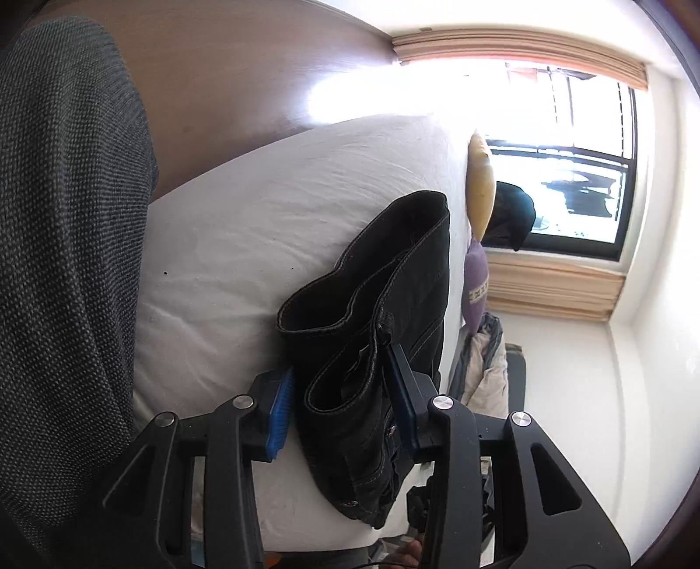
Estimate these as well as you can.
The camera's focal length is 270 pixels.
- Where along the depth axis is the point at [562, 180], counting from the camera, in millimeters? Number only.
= 2239
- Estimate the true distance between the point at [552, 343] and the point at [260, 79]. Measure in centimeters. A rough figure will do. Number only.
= 348
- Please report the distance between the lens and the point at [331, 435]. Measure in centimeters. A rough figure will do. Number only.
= 9
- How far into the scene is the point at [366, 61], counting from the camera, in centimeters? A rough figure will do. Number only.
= 131
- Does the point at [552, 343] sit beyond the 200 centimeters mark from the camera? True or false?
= True.
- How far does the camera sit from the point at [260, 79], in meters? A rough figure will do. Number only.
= 0.73
